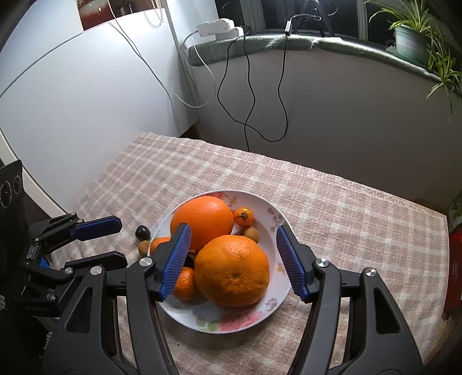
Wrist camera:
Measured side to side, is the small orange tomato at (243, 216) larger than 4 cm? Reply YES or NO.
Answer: NO
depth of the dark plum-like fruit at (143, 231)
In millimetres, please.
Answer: The dark plum-like fruit at (143, 231) sits about 237 mm away.
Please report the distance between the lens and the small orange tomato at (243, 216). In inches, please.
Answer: About 7.6 in.
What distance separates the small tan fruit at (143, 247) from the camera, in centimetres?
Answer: Around 21.3 cm.
